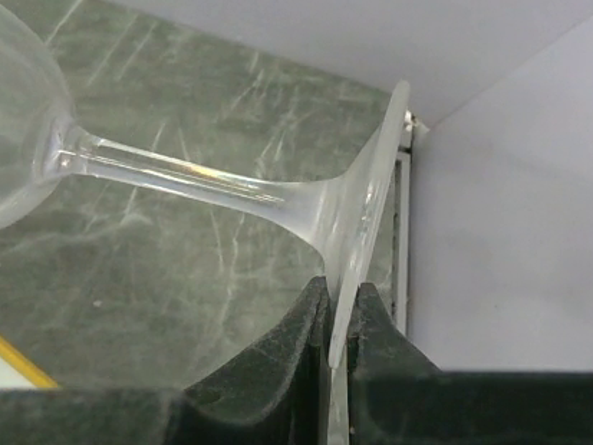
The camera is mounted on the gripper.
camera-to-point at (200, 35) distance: 0.559 meters
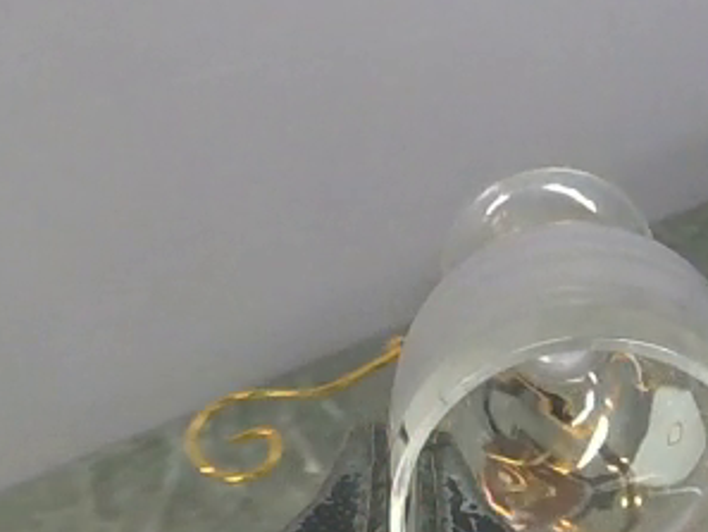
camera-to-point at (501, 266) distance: 0.161 meters
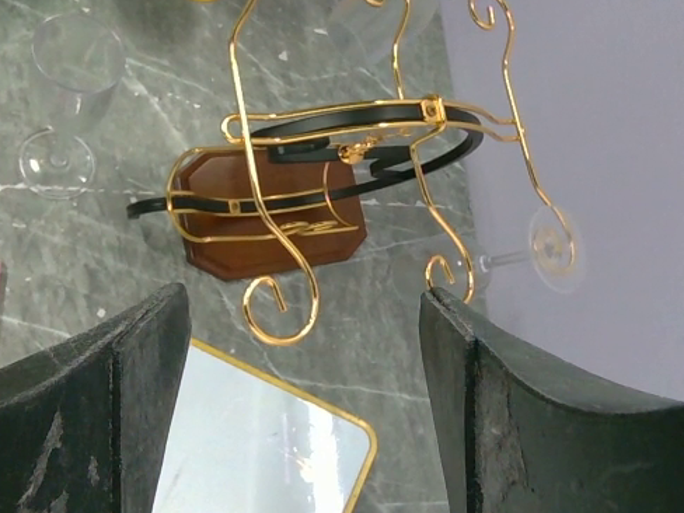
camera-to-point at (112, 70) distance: 0.355 meters
